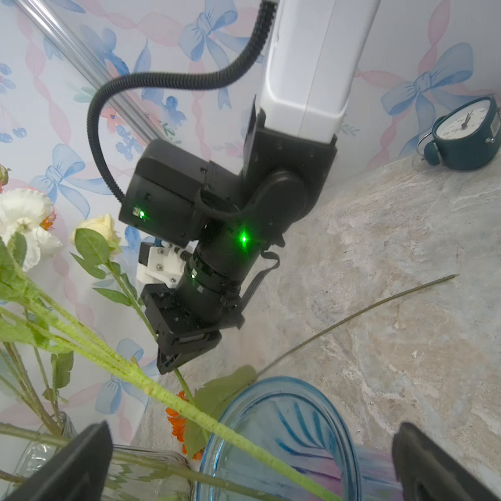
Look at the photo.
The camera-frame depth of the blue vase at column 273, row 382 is 183 millimetres.
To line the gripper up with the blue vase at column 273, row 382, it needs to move 14 millimetres to the right.
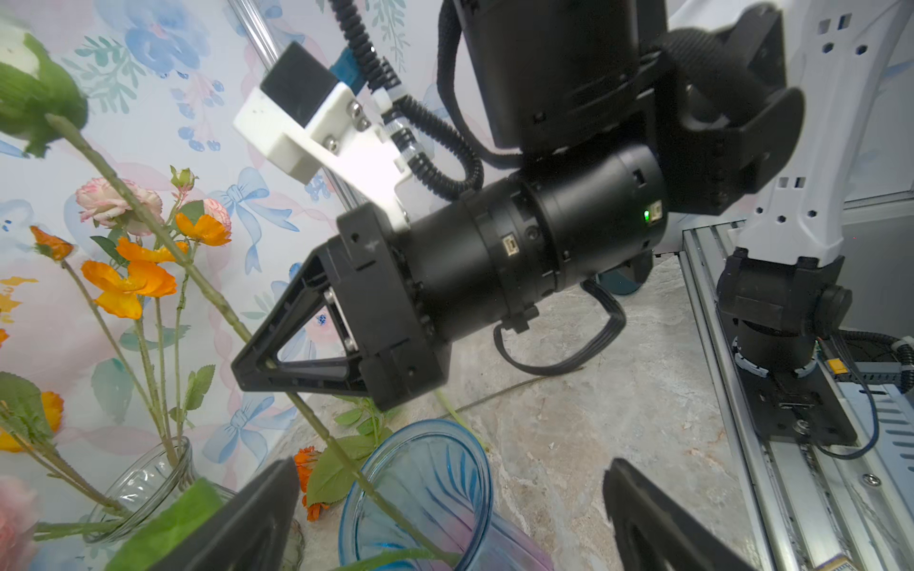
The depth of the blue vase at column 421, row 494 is 233 millimetres.
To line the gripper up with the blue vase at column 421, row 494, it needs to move 22 millimetres to the left.
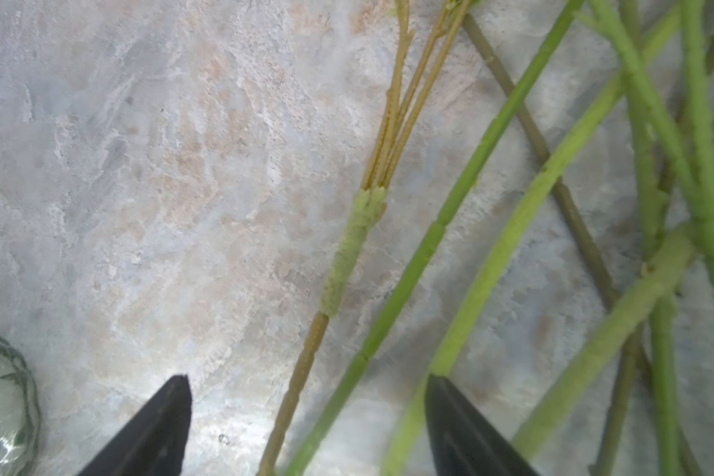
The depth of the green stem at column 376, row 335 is 136 millimetres.
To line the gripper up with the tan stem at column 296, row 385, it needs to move 8 millimetres to the left.
